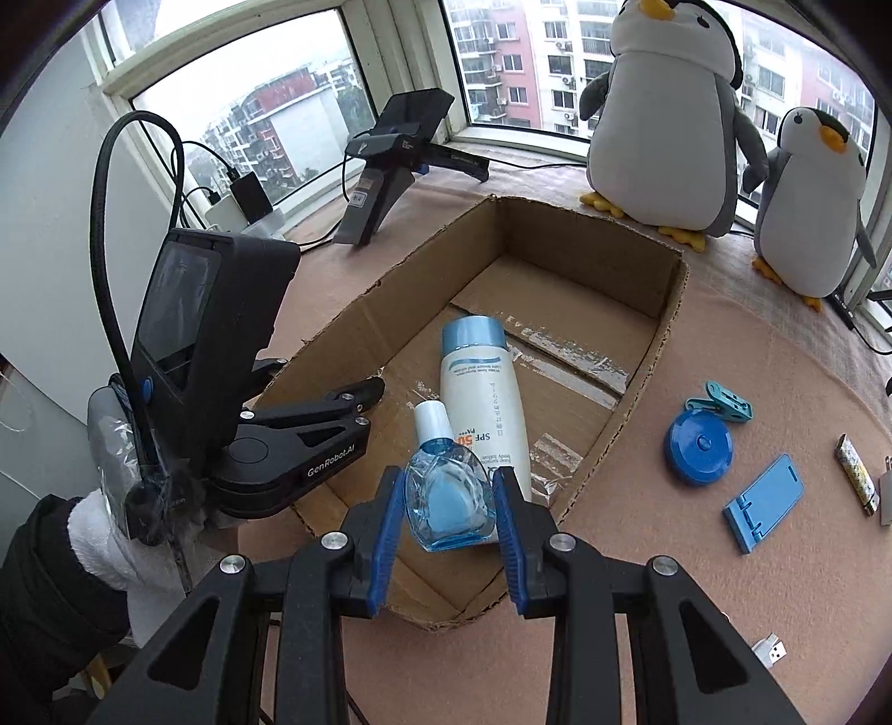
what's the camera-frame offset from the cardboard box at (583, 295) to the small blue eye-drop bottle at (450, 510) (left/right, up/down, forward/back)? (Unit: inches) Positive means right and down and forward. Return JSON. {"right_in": -4.3, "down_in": 4.5, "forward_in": -5.8}
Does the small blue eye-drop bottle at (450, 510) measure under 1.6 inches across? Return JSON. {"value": true}
